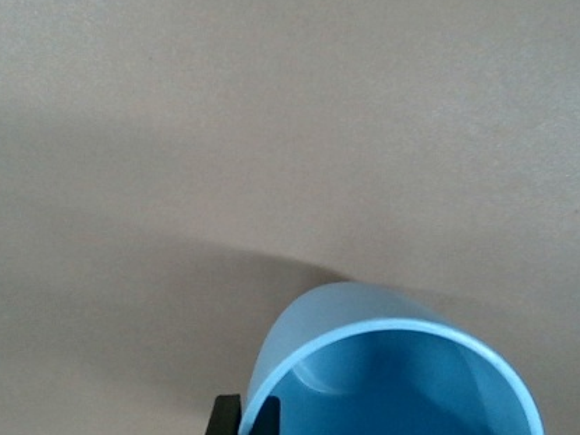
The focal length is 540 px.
**Quick one: depth of the blue cup seen at (415, 421)?
[A] 0.13 m [B] 0.19 m [C] 0.09 m**
[B] 0.19 m

**Point (549, 127) — depth?
[A] 0.30 m [B] 0.22 m**
[B] 0.22 m

**Please determine how far apart point (482, 6) and point (41, 397) are.
[A] 0.36 m [B] 0.25 m**
[B] 0.25 m

**Depth reading at point (292, 203)?
[A] 0.22 m [B] 0.10 m**
[A] 0.22 m

**What is the depth value of point (482, 6)?
[A] 0.11 m [B] 0.21 m [C] 0.06 m [D] 0.03 m**
[B] 0.21 m

**From the camera, how far is point (41, 397)?
[A] 1.11 m [B] 0.24 m [C] 0.51 m [D] 0.11 m**
[B] 0.24 m

**How far does point (292, 203) sit from the blue cup seen at (415, 421)?
[A] 0.17 m [B] 0.03 m [C] 0.10 m [D] 0.05 m**
[C] 0.10 m

